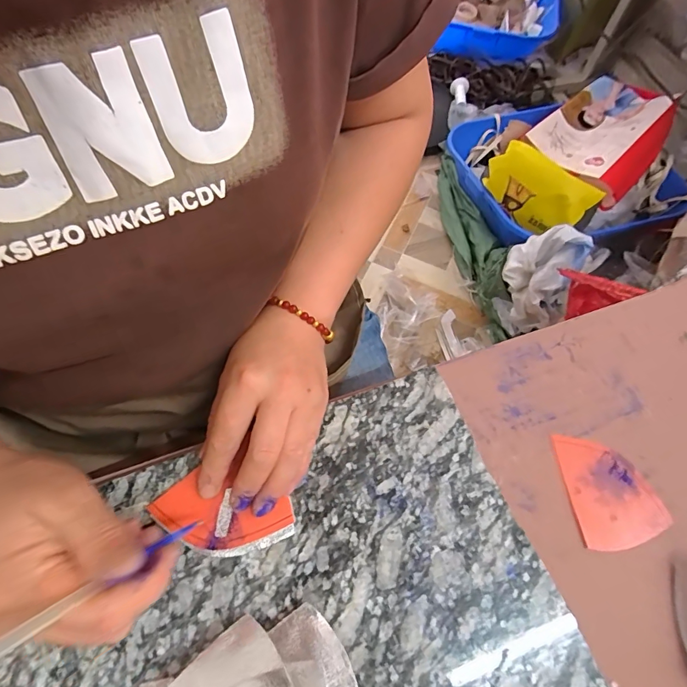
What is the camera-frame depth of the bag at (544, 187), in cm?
100.3
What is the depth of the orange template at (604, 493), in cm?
30.0
